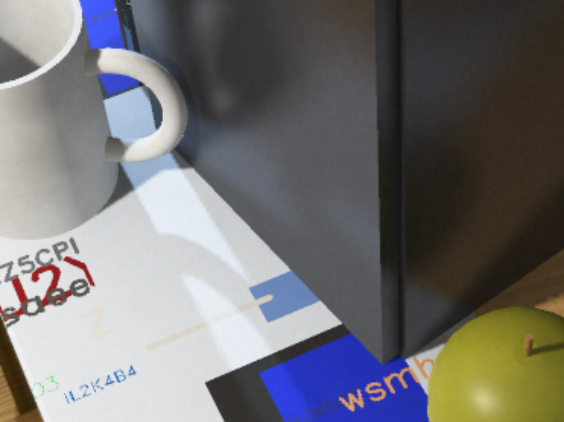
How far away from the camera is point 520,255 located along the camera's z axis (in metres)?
0.555

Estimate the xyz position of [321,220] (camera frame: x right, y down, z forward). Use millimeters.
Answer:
(14, 4, 522)

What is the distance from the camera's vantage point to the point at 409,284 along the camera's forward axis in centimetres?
51.2

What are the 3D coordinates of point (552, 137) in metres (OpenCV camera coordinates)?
(0.097, -0.026, 0.510)

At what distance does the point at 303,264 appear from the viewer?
563mm

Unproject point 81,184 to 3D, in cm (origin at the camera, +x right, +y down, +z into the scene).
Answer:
(-8.2, -1.1, 58.5)

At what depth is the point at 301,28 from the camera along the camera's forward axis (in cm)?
44.9

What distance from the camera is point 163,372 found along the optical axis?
0.552 metres

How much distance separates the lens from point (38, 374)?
55.6 centimetres

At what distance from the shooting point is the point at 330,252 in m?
0.531

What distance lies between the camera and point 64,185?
578 mm

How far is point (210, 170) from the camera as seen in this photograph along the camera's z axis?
1.962 feet
